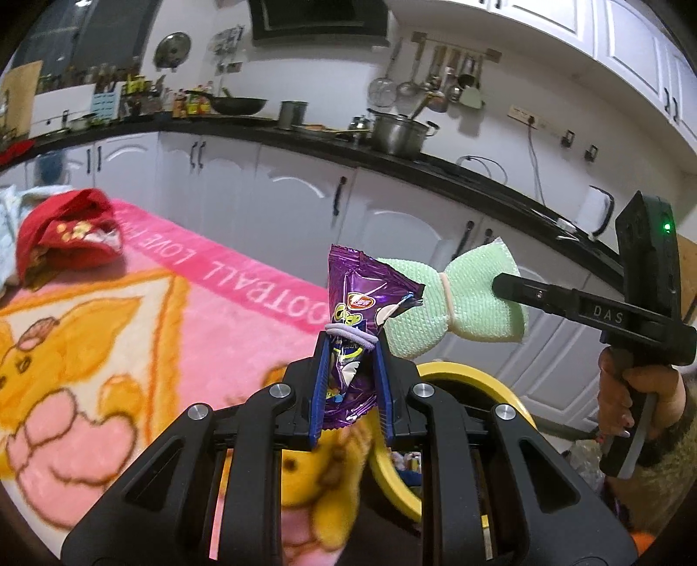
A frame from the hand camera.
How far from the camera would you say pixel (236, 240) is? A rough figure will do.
109 centimeters
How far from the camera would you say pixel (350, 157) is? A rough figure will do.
73 centimeters
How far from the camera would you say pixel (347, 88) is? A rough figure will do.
114 centimeters
